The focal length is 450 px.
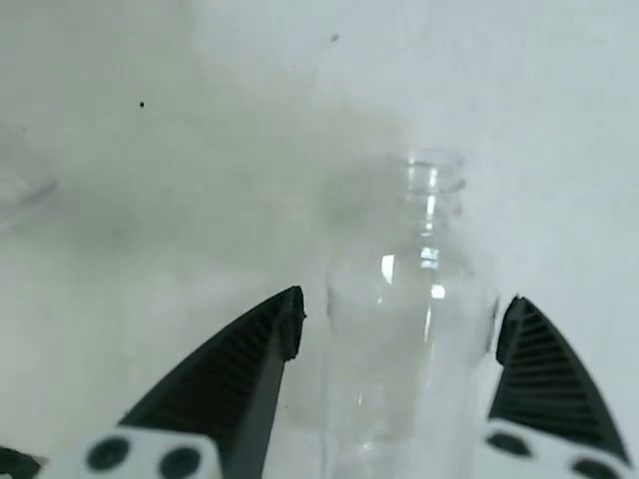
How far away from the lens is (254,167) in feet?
0.415

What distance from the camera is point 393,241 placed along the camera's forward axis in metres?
0.136

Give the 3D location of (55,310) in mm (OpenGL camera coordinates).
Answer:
(-80, -24, -141)

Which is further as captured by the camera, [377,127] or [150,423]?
[377,127]

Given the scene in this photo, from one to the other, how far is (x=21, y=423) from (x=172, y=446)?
115 mm

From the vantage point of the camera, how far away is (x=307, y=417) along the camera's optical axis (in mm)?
159

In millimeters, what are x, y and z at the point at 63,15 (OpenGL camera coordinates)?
(-60, 53, -108)

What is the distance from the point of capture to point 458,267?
138mm

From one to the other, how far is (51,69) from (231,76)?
4.4cm

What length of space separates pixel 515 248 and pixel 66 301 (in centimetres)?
13.9

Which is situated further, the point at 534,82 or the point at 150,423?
the point at 534,82

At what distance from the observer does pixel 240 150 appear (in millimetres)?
125

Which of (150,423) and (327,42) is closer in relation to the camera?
(150,423)

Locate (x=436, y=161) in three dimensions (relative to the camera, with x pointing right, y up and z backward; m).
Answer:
(0.035, 0.021, -0.128)

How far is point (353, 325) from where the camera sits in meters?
0.141

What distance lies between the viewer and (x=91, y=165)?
0.124 m

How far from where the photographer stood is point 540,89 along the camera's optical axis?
122mm

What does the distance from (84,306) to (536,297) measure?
0.143 meters

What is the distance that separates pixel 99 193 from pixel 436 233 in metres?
0.098

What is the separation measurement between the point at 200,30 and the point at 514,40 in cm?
8.0

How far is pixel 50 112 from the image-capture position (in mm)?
118
